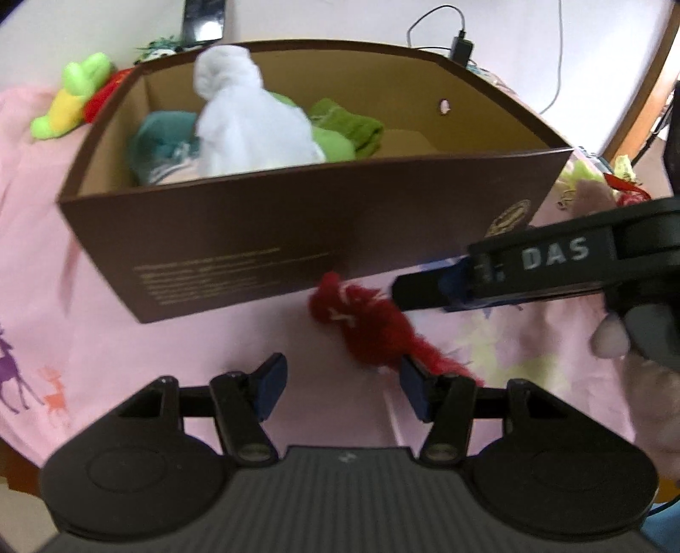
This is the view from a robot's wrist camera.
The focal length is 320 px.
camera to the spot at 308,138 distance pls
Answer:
Maybe 17.3 cm.
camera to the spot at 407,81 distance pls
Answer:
Maybe 30.4 cm.
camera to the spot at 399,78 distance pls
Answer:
Maybe 29.7 cm.
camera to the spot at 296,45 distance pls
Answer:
Maybe 23.6 cm.
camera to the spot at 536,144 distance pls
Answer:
Maybe 21.3 cm.
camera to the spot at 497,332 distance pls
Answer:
Maybe 21.1 cm.
